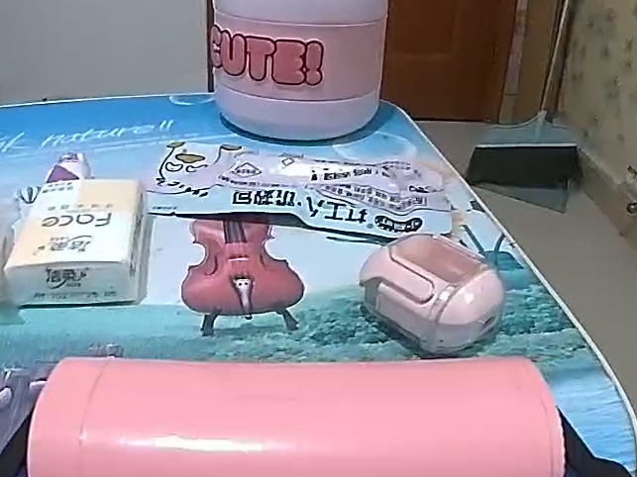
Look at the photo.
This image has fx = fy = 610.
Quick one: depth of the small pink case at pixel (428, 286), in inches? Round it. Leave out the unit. 7
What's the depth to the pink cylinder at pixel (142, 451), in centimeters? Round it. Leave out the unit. 8
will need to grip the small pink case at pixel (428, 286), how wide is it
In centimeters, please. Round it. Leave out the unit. 5
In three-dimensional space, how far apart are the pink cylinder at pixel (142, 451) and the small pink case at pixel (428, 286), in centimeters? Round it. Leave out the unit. 12
